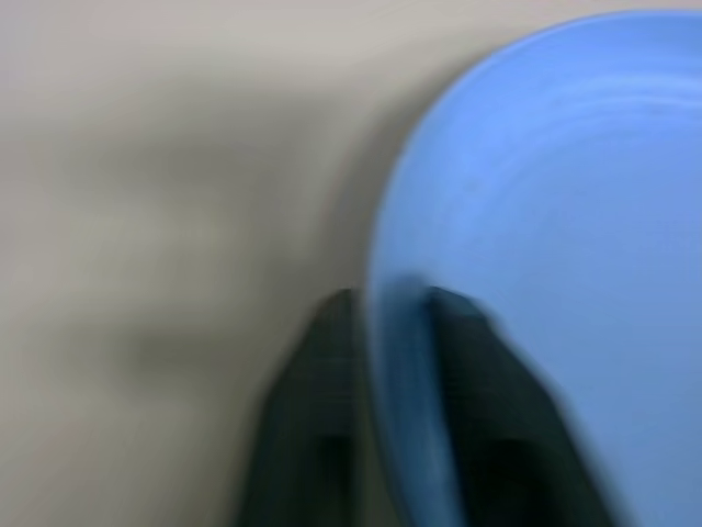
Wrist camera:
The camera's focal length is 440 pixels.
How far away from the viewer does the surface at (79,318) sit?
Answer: 9.4cm
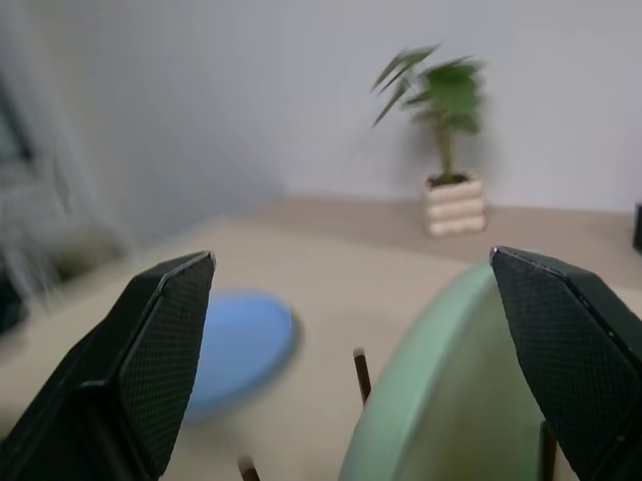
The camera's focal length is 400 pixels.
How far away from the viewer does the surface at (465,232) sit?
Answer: 61.1cm
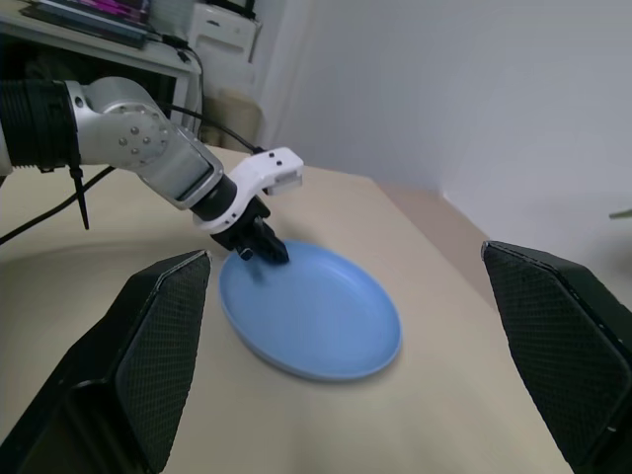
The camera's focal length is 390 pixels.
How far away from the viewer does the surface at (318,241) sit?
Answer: 52.8cm
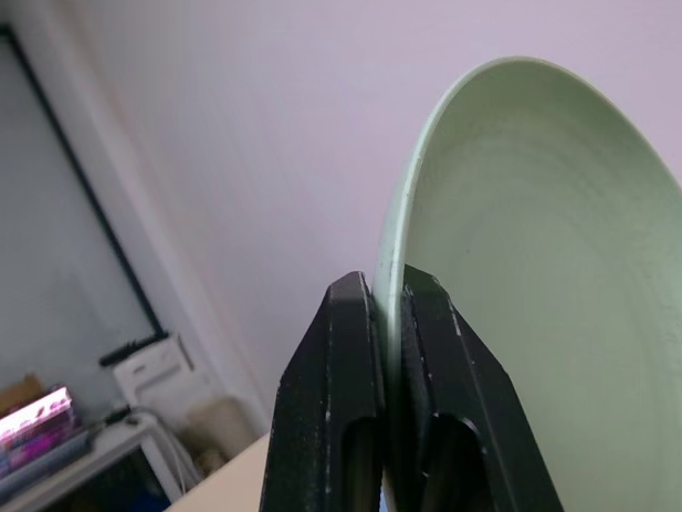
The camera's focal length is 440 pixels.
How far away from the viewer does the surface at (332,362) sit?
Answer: 6.5cm
